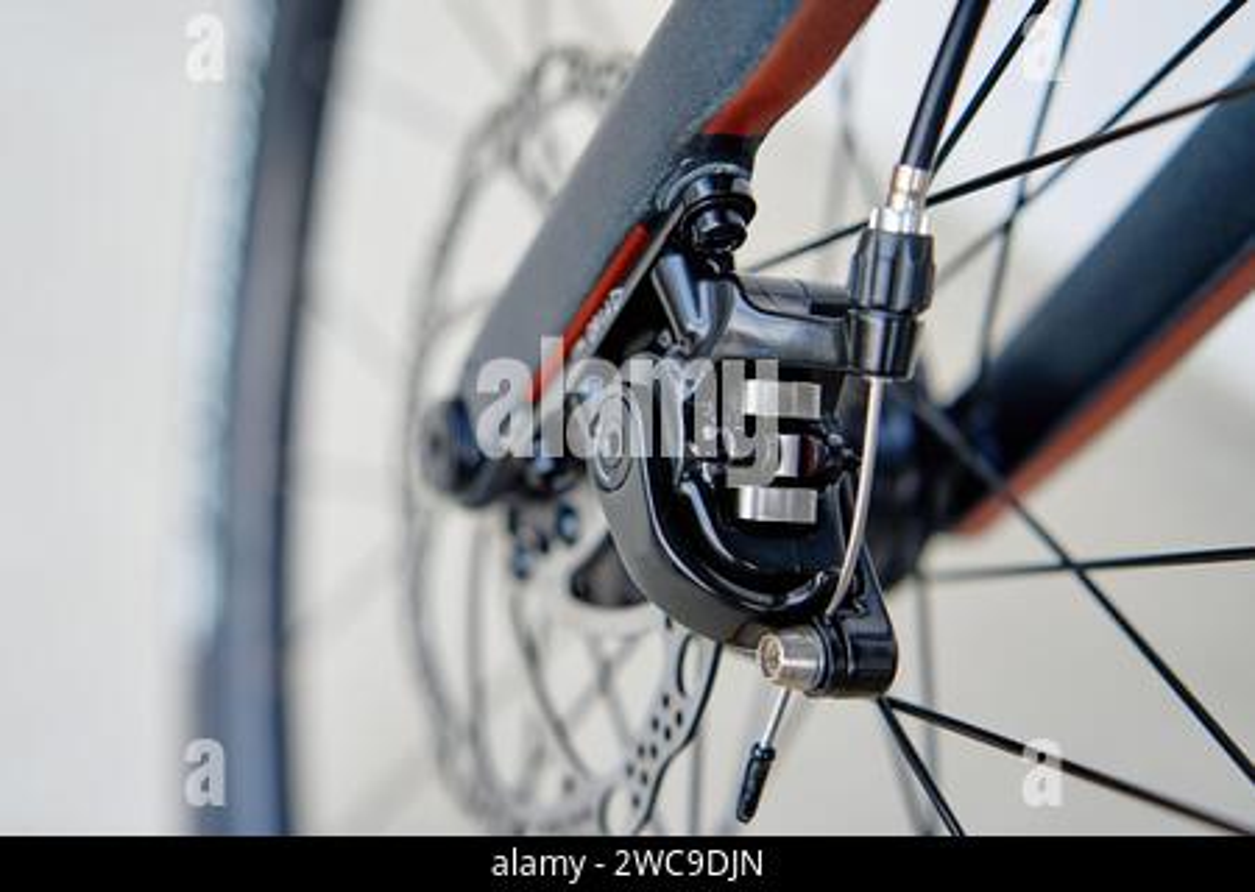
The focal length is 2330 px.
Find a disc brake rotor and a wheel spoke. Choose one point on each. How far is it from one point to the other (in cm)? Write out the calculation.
Disc brake rotor: pixel (550, 570), depth ≈ 46.2 cm
Wheel spoke: pixel (927, 670), depth ≈ 47.0 cm
Gap across the image ≈ 7.9 cm
Depth gap = 47.0 - 46.2 = 0.8 cm
Distance = √(gap across the image² + depth gap²) = √(7.9² + 0.8²) = 7.9 cm
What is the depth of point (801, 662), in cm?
35.8
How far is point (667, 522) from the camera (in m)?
0.374
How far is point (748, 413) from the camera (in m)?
0.365
